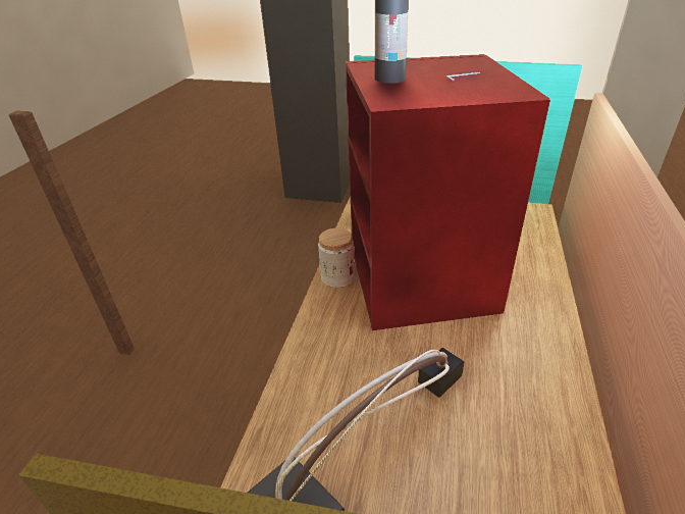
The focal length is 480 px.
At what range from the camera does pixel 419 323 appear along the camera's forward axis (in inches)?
41.80

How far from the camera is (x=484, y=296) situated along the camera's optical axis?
103.8cm

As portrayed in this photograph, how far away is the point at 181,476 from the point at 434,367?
133.4 centimetres

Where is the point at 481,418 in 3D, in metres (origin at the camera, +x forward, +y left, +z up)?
(0.862, -0.256, -0.297)

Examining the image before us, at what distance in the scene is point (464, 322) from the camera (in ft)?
3.481

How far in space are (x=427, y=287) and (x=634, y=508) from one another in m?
0.524

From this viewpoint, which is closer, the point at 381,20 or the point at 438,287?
the point at 381,20

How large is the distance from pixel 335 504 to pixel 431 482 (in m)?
0.166

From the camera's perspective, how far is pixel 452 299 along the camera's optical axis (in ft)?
3.381

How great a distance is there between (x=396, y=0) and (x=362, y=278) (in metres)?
0.616

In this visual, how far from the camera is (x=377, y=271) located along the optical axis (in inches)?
37.72

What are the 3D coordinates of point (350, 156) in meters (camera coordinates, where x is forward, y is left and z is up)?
(1.123, -0.019, 0.235)

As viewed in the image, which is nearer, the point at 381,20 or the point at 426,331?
the point at 381,20

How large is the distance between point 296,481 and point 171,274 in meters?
2.305

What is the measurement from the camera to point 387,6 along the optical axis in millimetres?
808

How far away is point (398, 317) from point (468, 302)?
160 millimetres

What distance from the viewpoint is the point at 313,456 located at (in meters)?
0.693

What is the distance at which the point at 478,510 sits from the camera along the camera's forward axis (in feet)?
2.401

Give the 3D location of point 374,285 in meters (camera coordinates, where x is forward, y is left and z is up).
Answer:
(0.978, -0.067, -0.058)

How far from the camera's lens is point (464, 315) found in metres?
1.066
